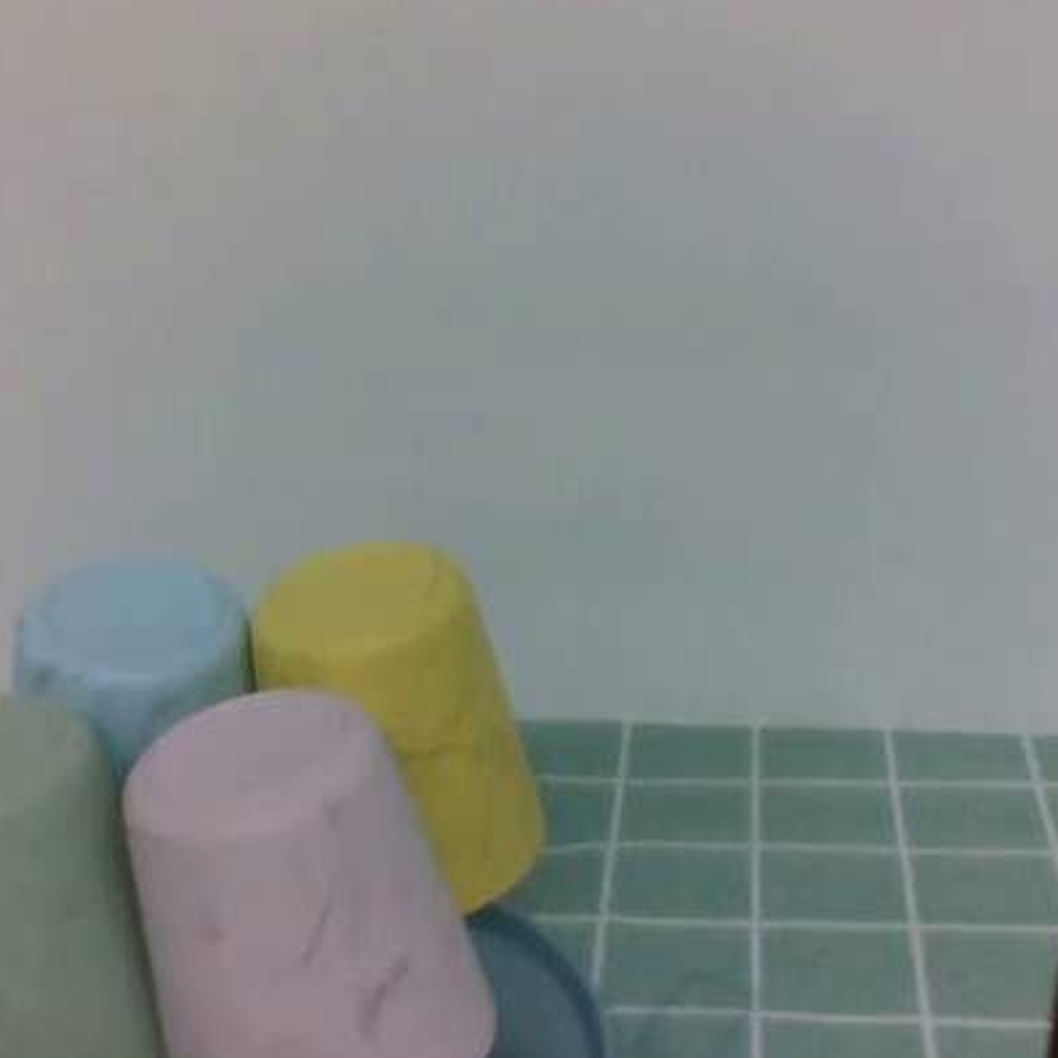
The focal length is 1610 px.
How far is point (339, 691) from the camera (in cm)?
37.9
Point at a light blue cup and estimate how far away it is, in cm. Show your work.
Position in the image: (137, 643)
Edge pixels: (61, 701), (223, 584)
Span in pixels = √((223 - 61)² + (701 - 584)²) = 200 px
Real span ≈ 5.1 cm
Distance = focal length · real span / span in pixels = 1610 · 5.1 / 200 = 41.1 cm
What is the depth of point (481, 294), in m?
0.521
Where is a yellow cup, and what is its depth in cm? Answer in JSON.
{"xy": [371, 624], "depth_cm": 38.5}
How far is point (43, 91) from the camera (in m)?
0.509
